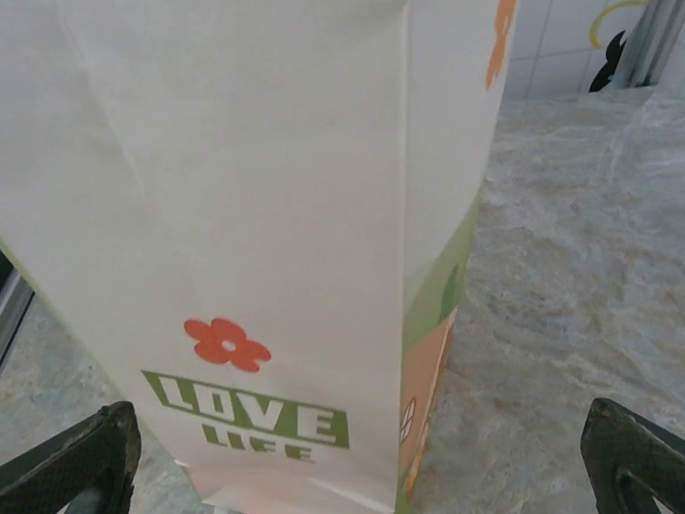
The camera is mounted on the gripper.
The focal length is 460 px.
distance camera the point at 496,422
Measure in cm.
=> approx. 27.6 centimeters
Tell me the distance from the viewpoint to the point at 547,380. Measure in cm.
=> approx. 29.3 centimeters
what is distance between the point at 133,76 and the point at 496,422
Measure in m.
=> approx. 0.271 meters
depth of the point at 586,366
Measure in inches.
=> approx. 11.7 inches
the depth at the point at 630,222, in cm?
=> approx. 39.4 centimeters
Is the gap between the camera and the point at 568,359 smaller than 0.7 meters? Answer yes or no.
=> yes
